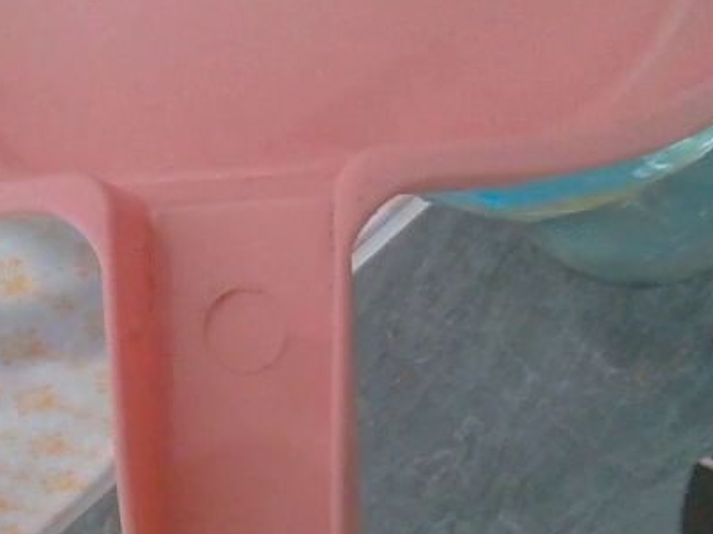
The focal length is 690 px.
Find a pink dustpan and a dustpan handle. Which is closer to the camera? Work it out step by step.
Pink dustpan: pixel (209, 96), depth ≈ 10.6 cm
Dustpan handle: pixel (229, 312), depth ≈ 7.2 cm
Compare the depths: 7.2 < 10.6
Answer: dustpan handle
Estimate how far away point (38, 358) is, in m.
0.74
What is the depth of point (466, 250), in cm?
65.6
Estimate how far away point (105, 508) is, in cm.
91.3
